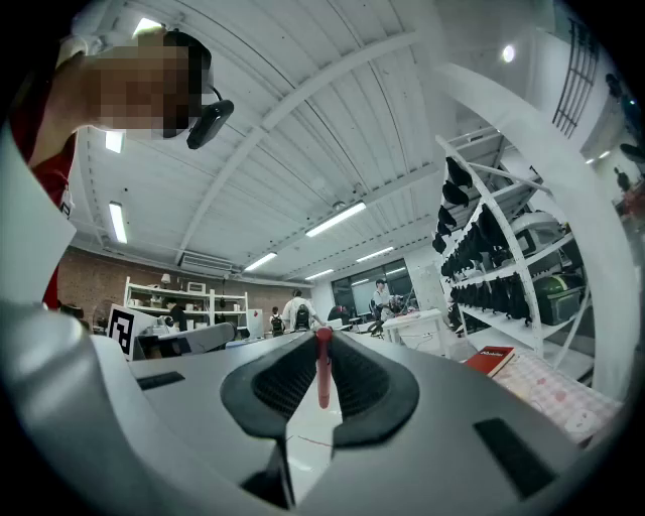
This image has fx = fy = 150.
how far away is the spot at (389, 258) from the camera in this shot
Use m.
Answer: 5.336 m.
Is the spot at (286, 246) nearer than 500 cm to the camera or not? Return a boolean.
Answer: True
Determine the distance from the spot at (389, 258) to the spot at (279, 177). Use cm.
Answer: 468.1 cm.
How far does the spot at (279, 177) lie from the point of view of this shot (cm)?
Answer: 202.2 cm.
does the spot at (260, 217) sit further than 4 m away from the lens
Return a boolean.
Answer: False
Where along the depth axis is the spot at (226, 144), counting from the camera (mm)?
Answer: 1352 mm.
